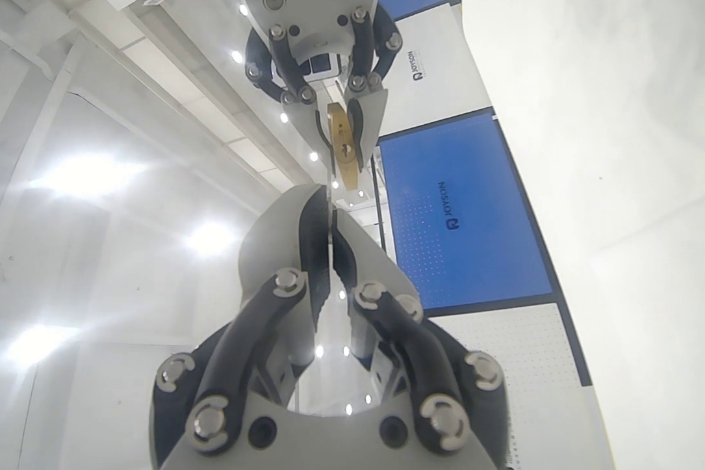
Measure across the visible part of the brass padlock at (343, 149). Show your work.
Actual size ~ 4.9 cm
Edge pixels: (334, 102), (352, 190)
Size in the image = sqrt((352 - 334)**2 + (190 - 102)**2) = 90 px
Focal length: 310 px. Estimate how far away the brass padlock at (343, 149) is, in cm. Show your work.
Depth = focal length * actual size / size in the image = 310 * 4.9 / 90 = 16.9 cm
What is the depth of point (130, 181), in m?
4.17
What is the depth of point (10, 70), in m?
3.26
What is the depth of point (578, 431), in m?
1.58
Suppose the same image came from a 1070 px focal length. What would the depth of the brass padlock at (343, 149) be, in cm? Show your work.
Depth = focal length * actual size / size in the image = 1070 * 4.9 / 90 = 58.3 cm
